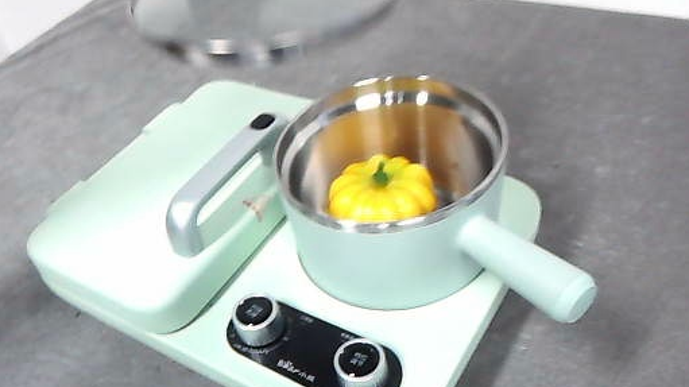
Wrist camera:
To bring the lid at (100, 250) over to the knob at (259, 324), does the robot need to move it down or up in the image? down
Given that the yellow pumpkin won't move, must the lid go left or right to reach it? right
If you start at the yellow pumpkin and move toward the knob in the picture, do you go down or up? down
